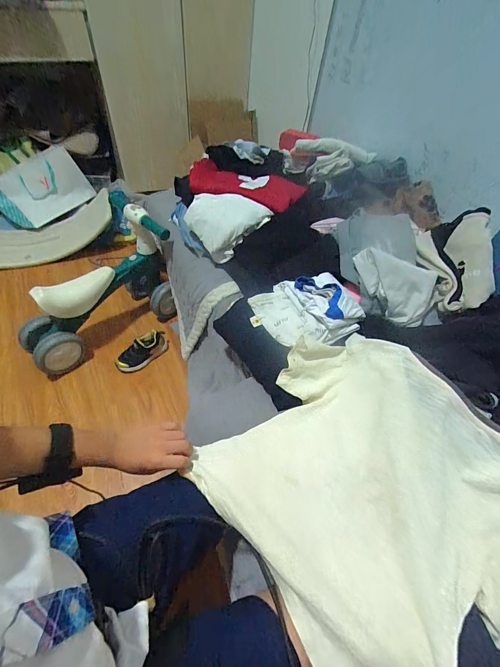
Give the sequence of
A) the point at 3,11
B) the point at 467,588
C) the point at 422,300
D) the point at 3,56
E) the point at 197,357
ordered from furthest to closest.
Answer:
the point at 3,56, the point at 3,11, the point at 197,357, the point at 422,300, the point at 467,588

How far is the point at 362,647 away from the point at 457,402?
1.041 feet

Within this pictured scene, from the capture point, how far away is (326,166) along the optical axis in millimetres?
954

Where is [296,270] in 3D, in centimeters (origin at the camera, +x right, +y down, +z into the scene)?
(12.3, -16.6, 79.3)

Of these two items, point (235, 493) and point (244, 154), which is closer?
point (235, 493)

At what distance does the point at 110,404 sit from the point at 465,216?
3.808 feet

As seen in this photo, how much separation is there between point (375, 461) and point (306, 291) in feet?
1.168

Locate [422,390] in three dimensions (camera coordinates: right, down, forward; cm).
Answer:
(26.1, 8.5, 45.7)

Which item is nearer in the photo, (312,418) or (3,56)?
(312,418)

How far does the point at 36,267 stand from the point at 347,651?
169.6 cm

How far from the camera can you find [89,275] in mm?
1008

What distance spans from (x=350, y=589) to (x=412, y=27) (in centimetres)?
142.1

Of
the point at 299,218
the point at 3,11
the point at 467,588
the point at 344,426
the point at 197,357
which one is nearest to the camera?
the point at 467,588

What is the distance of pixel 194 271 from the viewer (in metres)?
0.967

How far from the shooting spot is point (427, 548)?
378mm

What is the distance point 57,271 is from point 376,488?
159.5cm

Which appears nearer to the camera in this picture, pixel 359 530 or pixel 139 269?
pixel 359 530

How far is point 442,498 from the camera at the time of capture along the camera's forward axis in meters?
0.401

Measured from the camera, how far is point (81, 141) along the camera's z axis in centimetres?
155.8

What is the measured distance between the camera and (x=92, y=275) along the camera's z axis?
3.320 feet

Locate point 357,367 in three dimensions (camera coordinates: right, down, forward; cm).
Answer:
(19.8, 6.4, 56.0)

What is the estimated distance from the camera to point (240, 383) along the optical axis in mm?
641

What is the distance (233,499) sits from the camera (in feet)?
1.360
